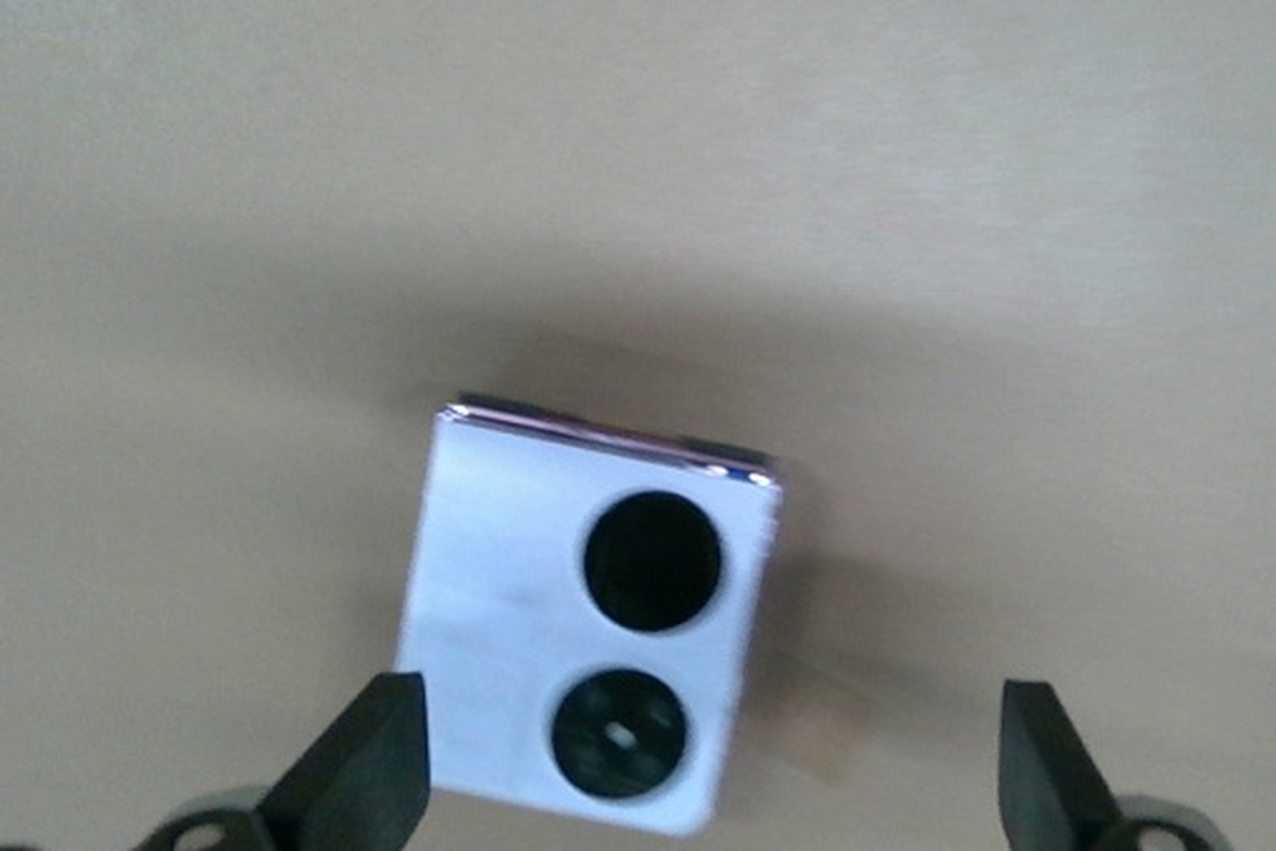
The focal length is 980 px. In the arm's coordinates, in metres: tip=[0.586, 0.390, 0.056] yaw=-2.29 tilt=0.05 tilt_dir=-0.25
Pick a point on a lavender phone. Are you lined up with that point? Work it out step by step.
Lavender phone: pixel (592, 615)
Spot straight below the gripper: (733, 637)
Gap right in the image ~ -0.028 m
Gap up in the image ~ 0.005 m
Image right, in the arm's axes = (cos(yaw), sin(yaw)) = (cos(-2.29), sin(-2.29)) = (-0.659, -0.752)
Image up, in the arm's axes = (-sin(yaw), cos(yaw)) = (0.752, -0.659)
Move = gap right * image right + gap up * image up = -0.028 * (-0.659, -0.752) + 0.005 * (0.752, -0.659) = (0.022, 0.018) m
New position = tip + move = (0.586, 0.390) + (0.022, 0.018) = (0.608, 0.408) m
Length of the move = sqrt(0.022**2 + 0.018**2) = 0.028 m
Lined up (within 0.02 m)? 0.028 >= 0.02, so no
